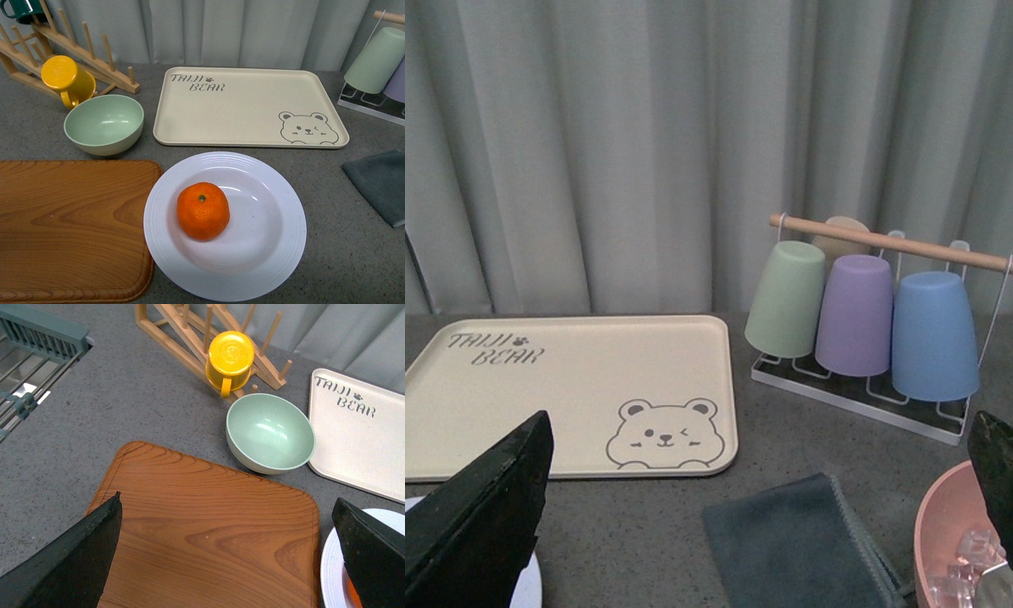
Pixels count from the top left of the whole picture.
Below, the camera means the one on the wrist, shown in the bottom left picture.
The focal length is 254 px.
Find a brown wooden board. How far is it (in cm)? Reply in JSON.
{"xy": [209, 557], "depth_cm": 30.7}
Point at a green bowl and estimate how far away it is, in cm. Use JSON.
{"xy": [271, 432], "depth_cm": 42.2}
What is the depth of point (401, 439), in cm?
48.9
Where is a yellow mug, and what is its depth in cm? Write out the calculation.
Location: (230, 360)
Edges: (221, 395), (237, 331)
Size in pixels = √((237 − 221)² + (395 − 331)²) = 66 px
True size ≈ 9.3 cm
Depth = focal length × true size / size in pixels = 254 × 9.3 / 66 = 35.8 cm
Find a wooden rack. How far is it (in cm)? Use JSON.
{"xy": [184, 332], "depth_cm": 43.6}
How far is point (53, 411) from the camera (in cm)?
39.1
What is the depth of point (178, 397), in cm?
44.6
